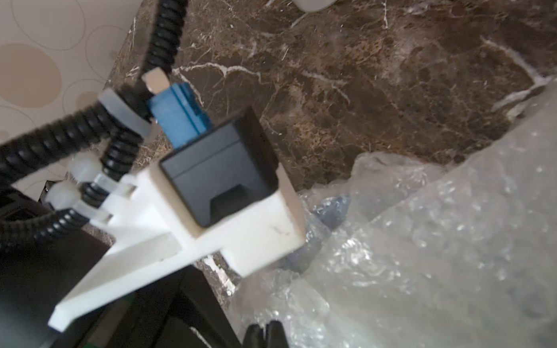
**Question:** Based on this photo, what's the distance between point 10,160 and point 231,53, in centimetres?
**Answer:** About 28 centimetres.

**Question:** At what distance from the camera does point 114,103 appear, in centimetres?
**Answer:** About 8 centimetres.

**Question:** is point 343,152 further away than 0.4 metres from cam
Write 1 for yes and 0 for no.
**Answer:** 0

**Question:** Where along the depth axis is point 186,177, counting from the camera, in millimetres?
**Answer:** About 79 millimetres.

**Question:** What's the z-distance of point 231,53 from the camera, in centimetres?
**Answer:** About 32 centimetres.

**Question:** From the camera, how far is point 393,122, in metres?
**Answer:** About 0.20 metres.

